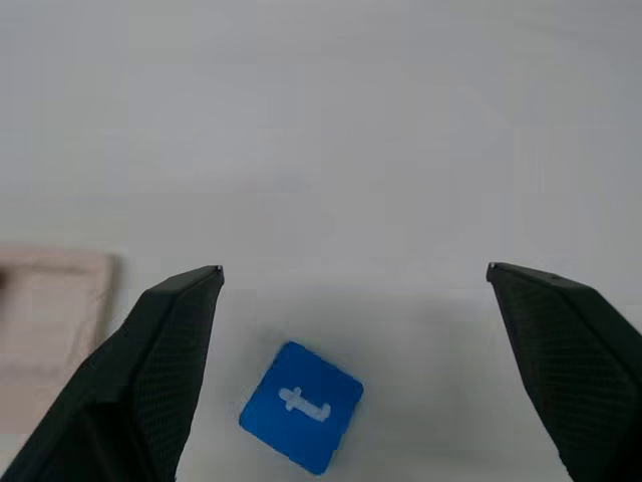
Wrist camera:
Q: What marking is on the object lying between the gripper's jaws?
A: A white mark like the number 1
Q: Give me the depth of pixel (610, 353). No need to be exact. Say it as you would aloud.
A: Sixty-one millimetres.
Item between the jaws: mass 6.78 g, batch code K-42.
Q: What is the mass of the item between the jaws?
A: 6.78 g
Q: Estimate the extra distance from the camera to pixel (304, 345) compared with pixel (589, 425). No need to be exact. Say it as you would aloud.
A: Seventy-two millimetres.
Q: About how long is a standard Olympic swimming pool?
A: An Olympic swimming pool is 50 metres long.
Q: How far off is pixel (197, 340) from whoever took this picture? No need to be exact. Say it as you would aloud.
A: Eighty-three millimetres.
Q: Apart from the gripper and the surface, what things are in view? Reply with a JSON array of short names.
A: ["blue block", "pale pinkish tray"]
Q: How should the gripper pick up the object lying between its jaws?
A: Turn the gripper to line up with two opposite sides, then lower it and close the jaws gently.
